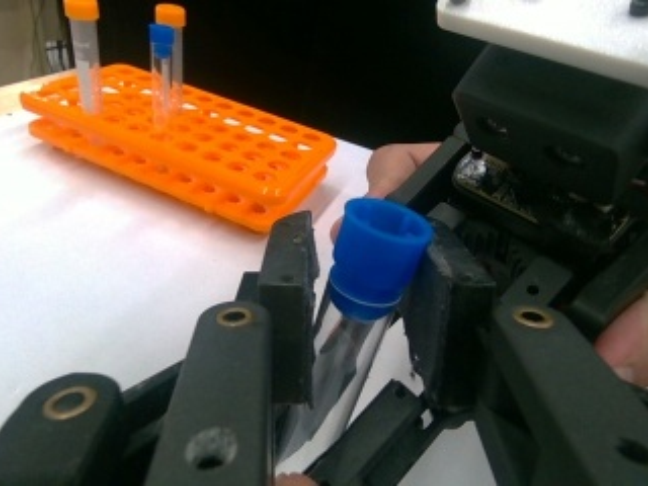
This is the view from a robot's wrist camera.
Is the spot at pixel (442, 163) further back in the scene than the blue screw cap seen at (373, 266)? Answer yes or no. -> yes
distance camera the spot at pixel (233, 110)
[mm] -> Its depth is about 397 millimeters.
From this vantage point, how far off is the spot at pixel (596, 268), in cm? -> Approximately 12.0 centimeters.
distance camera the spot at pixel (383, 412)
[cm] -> Estimated at 10.1 centimeters.
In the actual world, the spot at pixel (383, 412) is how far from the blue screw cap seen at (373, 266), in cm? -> About 3.8 centimeters apart.
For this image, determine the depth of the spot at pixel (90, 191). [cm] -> About 33.9 centimeters from the camera.
